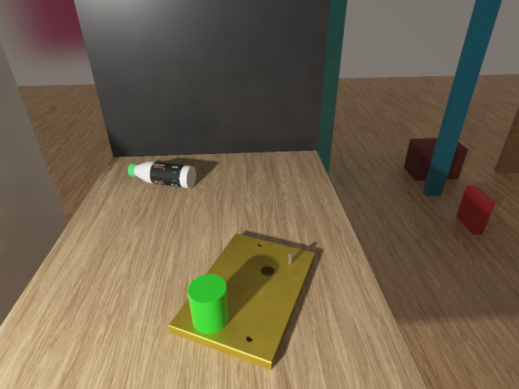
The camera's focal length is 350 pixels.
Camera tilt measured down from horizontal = 32°
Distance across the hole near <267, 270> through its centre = 0.021 metres
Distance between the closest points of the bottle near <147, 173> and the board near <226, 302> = 0.194 metres
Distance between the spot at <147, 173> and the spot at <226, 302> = 0.416 metres
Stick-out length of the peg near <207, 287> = 0.056 metres
